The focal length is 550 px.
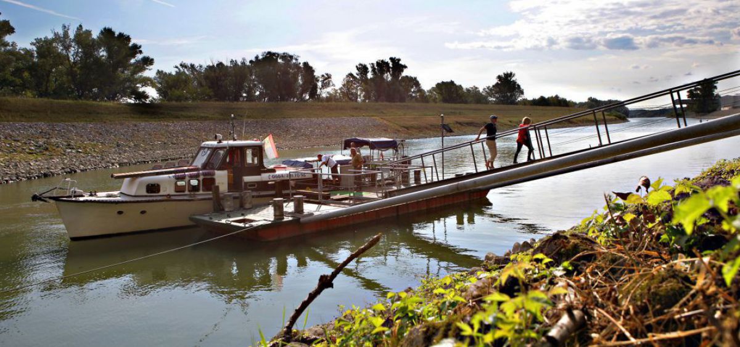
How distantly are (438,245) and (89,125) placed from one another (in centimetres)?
5077

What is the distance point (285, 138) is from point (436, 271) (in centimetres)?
5816

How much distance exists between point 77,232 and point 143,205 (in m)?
2.18

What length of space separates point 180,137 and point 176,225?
149 ft

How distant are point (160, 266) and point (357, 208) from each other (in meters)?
5.79

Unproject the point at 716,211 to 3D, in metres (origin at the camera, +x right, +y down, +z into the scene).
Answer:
(3.26, 0.36, 5.17)

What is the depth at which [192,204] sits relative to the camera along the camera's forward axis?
18.6 m

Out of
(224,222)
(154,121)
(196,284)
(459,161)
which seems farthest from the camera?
(154,121)

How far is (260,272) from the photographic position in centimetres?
1446

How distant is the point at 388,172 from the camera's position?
23.9m

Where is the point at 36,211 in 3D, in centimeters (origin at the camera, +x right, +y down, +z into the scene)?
(-1480, 167, 2445)

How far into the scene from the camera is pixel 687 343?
338 centimetres

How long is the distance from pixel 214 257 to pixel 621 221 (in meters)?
12.4

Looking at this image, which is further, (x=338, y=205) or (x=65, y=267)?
(x=338, y=205)

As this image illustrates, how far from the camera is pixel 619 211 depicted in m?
6.66

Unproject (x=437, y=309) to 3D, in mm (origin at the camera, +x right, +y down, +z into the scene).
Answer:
(639, 1290, 5211)

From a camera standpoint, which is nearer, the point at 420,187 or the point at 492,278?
the point at 492,278

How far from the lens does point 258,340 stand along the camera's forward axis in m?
9.69

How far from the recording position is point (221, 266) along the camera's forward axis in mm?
15070

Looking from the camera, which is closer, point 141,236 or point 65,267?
point 65,267

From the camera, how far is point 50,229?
804 inches

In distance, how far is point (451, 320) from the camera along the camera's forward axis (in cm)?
445

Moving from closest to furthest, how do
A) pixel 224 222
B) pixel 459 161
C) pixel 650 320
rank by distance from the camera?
pixel 650 320 → pixel 224 222 → pixel 459 161
